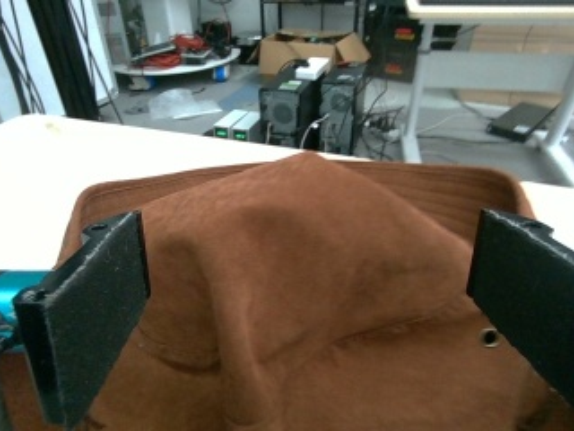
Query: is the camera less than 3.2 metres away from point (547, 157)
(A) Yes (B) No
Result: (A) Yes
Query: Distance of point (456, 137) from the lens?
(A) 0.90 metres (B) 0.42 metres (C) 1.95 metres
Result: (C) 1.95 metres
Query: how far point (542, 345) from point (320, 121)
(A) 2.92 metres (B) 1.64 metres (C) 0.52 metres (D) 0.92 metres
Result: (B) 1.64 metres
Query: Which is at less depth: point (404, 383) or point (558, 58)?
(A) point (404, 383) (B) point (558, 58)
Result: (A) point (404, 383)
